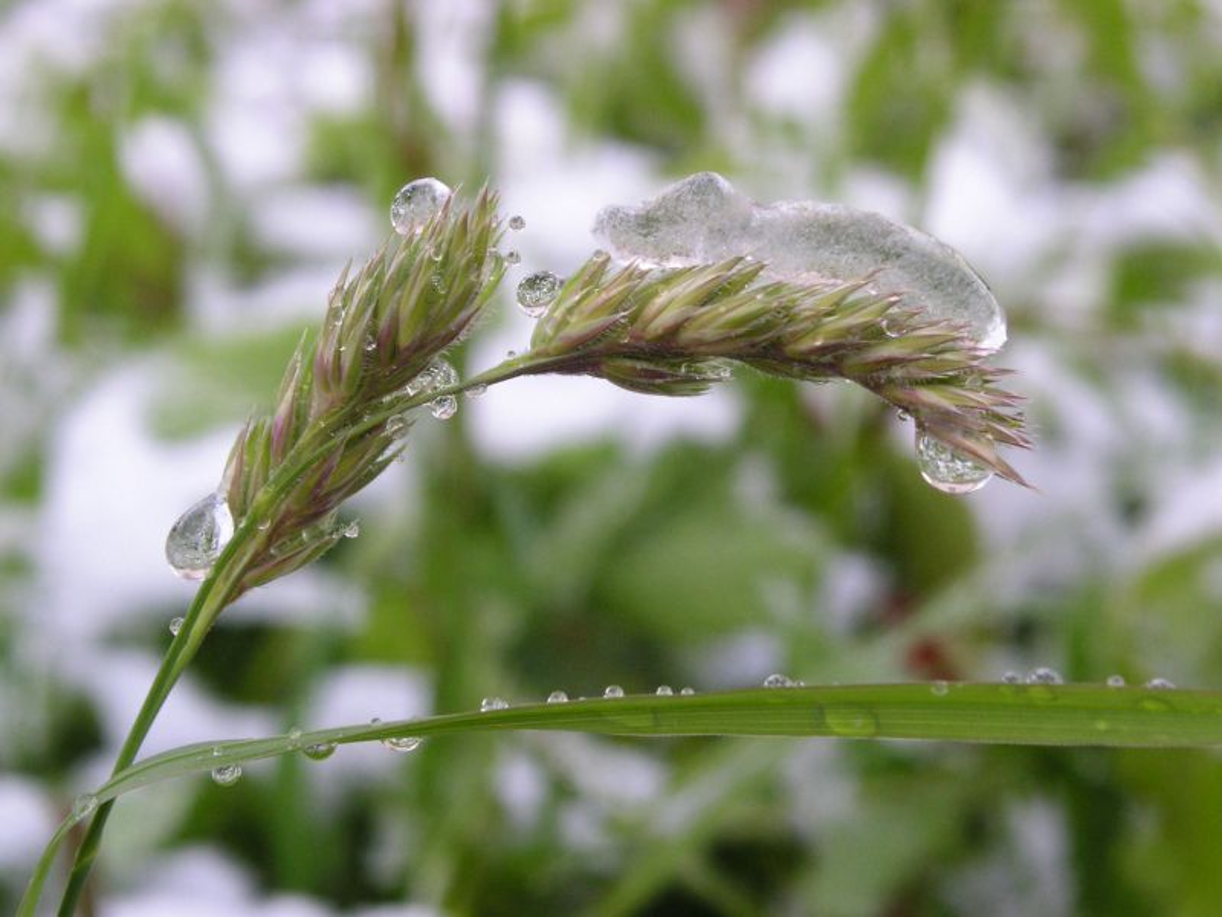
<question>In this image, is the clump of ice located at column 802, row 246 over 23 cm away from the camera? Yes or no?</question>
<answer>no</answer>
<question>How far into the scene is the water droplet located at column 199, row 537, counting from the camera? Report lengths in centimeters. Leave out the unit.</question>
<answer>11.6</answer>
<question>How far away from the viewer does point column 287, row 439 sit? Report lengths in centimeters. Leave out the unit.</question>
<answer>11.1</answer>
